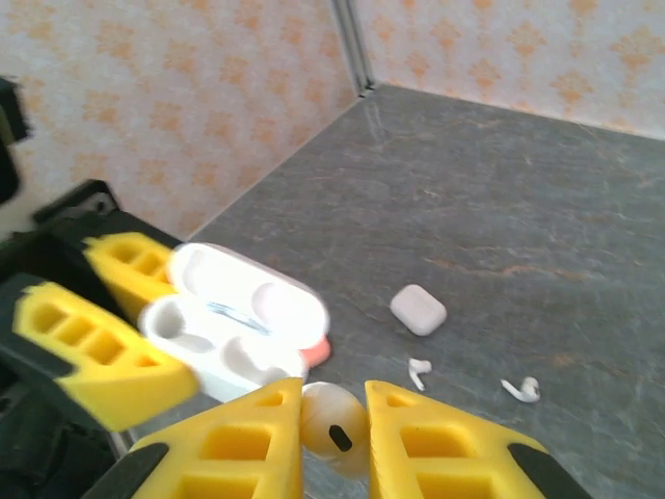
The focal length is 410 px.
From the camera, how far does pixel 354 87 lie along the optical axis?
0.899m

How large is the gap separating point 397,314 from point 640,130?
436mm

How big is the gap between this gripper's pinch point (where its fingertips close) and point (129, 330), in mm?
86

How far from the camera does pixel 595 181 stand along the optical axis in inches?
19.93

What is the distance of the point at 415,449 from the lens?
7.1cm

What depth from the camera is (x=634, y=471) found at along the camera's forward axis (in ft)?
1.028

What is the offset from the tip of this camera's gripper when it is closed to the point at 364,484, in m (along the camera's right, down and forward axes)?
(0.024, 0.179, 0.269)

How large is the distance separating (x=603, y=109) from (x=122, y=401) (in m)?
0.674

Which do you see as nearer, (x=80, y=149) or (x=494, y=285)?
(x=494, y=285)

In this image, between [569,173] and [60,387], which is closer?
[60,387]

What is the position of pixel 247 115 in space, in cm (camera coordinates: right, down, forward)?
(-16.7, -24.4, 76.0)

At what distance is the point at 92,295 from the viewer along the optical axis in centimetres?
18.1

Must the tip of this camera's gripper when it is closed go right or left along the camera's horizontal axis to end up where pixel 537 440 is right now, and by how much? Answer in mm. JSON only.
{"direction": "right", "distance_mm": 172}

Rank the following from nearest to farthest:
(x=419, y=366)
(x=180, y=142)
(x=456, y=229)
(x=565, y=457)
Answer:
(x=565, y=457)
(x=419, y=366)
(x=456, y=229)
(x=180, y=142)

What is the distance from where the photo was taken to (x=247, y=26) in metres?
0.693

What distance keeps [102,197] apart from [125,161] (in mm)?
520

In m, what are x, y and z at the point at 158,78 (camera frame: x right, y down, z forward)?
(-0.279, -0.262, 0.631)

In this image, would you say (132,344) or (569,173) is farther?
(569,173)

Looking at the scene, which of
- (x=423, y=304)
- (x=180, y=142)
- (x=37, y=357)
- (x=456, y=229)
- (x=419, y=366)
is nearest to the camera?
(x=37, y=357)

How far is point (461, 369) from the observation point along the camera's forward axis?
0.405 m

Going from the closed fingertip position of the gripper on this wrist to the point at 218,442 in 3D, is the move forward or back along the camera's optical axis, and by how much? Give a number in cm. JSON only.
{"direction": "back", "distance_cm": 2.3}

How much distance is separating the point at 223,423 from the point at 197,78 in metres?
0.709

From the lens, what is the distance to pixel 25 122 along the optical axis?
14.9 cm

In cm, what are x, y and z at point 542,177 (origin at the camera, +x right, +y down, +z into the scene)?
(27.5, -9.2, 53.8)

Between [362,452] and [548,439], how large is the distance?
1.093 feet

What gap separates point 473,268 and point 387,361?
150 mm

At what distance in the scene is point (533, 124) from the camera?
0.613 m
